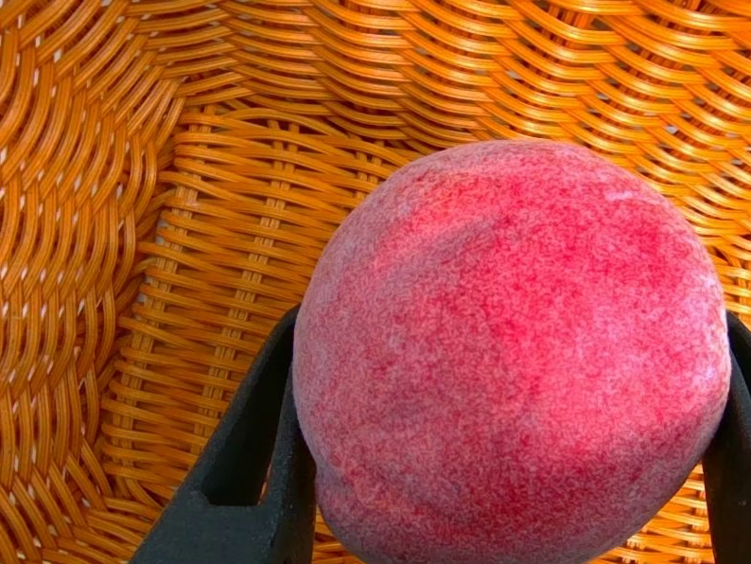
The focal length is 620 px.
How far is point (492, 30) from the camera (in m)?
0.144
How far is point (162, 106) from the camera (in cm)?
17.2
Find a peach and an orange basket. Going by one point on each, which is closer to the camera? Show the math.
Peach: pixel (512, 361), depth ~ 7.9 cm
Orange basket: pixel (113, 157), depth ~ 16.4 cm
Depths: 7.9 < 16.4
Answer: peach
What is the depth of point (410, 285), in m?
0.081
